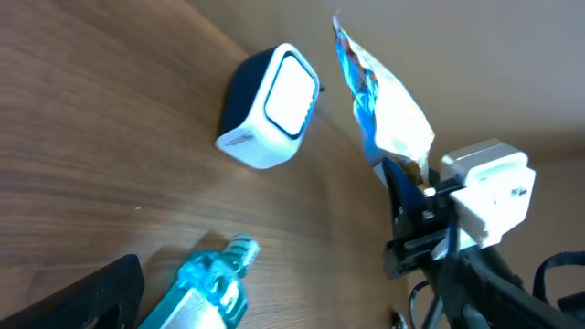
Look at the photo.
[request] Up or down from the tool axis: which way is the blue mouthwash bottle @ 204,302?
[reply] down
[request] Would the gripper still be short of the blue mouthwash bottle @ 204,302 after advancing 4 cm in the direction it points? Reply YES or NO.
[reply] YES.
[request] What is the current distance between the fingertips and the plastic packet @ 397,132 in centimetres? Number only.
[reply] 12.2
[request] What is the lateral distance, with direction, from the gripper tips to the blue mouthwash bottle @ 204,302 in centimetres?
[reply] left by 7.2
